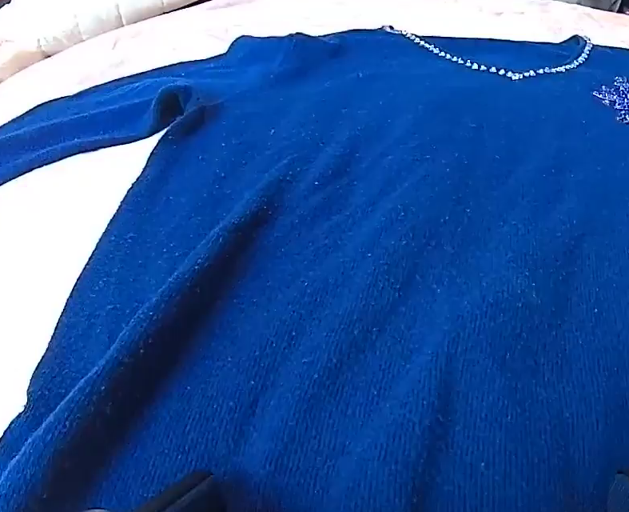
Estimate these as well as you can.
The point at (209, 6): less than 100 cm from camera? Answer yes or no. Yes.
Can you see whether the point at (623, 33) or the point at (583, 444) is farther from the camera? The point at (623, 33).
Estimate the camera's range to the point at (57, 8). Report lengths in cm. 71.1 cm, roughly.
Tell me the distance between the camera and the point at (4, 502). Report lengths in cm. Its depth is about 12.6 cm.
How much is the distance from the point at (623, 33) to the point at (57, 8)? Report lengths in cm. Roughly 70.3 cm.
